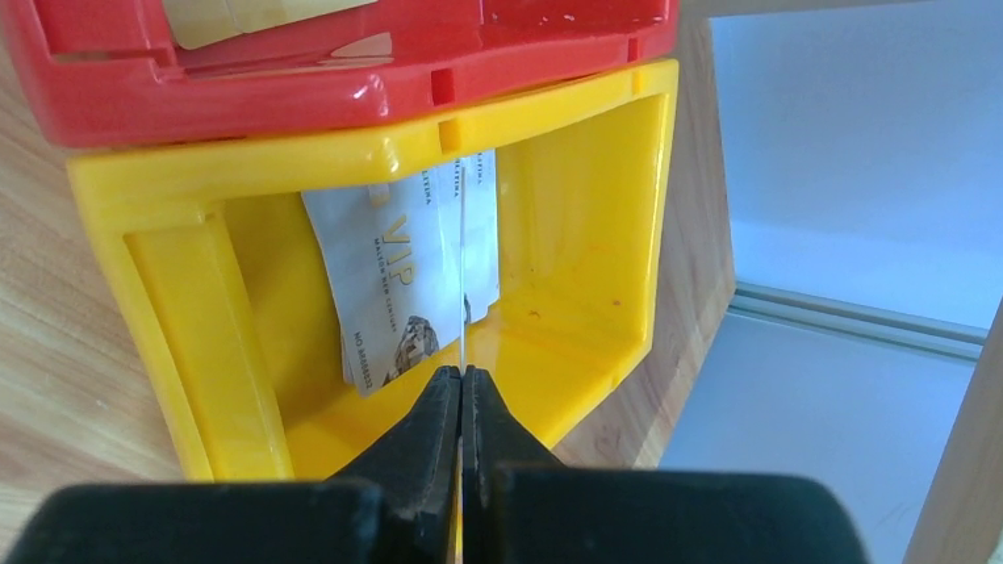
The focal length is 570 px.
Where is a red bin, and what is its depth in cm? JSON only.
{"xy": [551, 45], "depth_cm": 13.8}
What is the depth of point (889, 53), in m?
0.396
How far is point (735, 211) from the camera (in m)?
0.573
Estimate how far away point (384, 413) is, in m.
0.211
